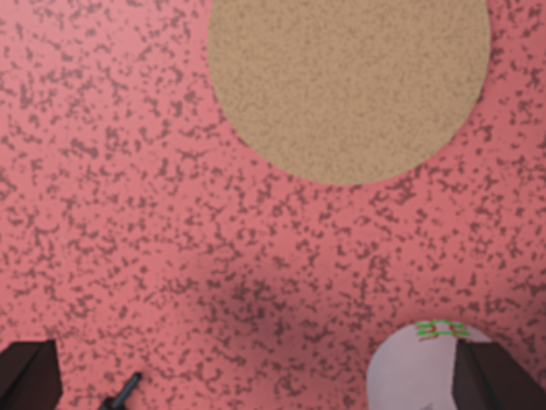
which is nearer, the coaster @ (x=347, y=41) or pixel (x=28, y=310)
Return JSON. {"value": "coaster @ (x=347, y=41)"}
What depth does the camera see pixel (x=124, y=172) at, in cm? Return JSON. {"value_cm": 22.8}
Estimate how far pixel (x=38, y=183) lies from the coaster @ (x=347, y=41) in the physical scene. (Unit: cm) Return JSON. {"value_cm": 12.3}
